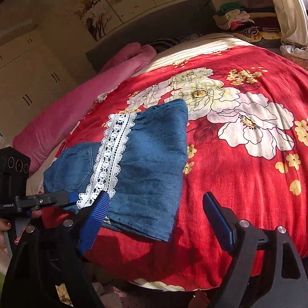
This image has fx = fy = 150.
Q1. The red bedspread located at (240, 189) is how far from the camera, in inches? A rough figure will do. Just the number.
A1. 5

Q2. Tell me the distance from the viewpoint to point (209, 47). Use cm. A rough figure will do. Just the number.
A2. 66

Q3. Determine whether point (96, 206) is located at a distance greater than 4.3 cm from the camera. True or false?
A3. True.

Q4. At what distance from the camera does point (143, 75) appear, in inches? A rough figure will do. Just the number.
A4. 25

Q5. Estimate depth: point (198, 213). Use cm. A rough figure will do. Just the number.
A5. 14

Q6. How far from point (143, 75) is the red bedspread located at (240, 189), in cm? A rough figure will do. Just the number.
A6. 66

